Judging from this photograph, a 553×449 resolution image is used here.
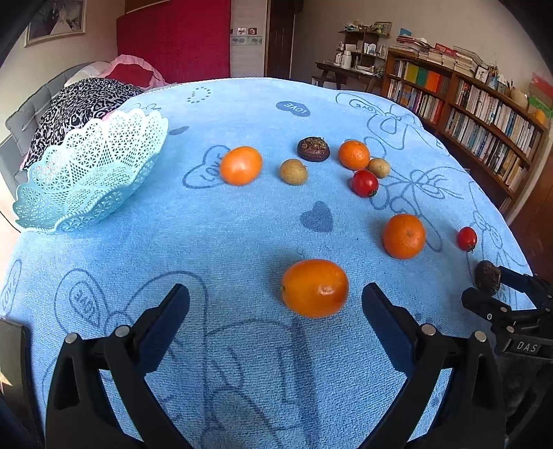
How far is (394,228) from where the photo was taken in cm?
15.2

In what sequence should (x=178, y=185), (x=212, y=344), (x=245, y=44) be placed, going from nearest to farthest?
(x=212, y=344)
(x=178, y=185)
(x=245, y=44)

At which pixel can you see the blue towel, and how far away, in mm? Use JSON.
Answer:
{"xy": [225, 225], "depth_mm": 173}

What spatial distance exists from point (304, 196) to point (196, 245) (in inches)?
4.31

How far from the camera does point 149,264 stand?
14.2cm

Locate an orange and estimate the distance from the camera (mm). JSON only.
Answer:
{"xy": [315, 287], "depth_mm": 113}

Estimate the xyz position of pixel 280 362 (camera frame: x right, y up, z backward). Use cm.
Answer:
(0.3, -7.9, -10.6)

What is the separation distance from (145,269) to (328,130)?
310 millimetres

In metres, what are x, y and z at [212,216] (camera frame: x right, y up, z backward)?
(-0.053, 0.008, -0.178)

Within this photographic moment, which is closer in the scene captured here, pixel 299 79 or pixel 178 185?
pixel 178 185

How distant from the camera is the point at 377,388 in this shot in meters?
0.091

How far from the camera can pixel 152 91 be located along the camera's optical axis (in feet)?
1.264

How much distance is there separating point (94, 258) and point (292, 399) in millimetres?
187

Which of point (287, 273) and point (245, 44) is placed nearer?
point (287, 273)

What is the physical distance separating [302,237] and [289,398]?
0.120 metres

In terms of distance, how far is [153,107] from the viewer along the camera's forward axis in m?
0.336

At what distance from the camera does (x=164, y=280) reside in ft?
0.443

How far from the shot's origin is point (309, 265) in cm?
12.3

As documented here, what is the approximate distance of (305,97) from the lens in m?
0.408

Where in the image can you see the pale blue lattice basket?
[90, 173]
